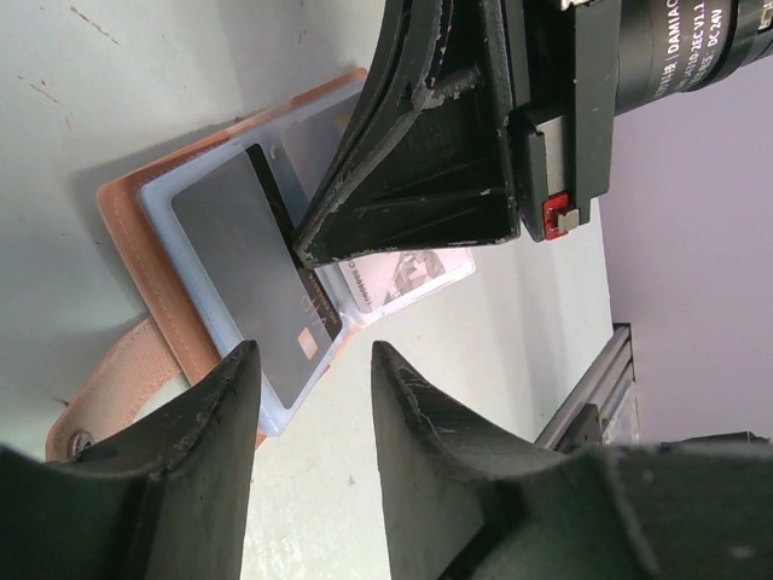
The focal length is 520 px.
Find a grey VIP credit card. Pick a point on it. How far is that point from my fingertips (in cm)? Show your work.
Where the fingertips would meet: at (315, 353), depth ≈ 14.9 cm
Grey VIP credit card: at (230, 208), depth ≈ 17.8 cm
Forward = object depth − fingertip depth = 17.8 − 14.9 = 2.9 cm
Right of the fingertips ≈ -2.9 cm
Down from the fingertips ≈ -4.6 cm
Distance = √(forward² + right² + down²) = √(2.9² + (-2.9)² + (-4.6)²) = 6.2 cm
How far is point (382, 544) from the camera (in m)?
0.252
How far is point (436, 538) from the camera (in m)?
0.066
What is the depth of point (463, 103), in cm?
15.5
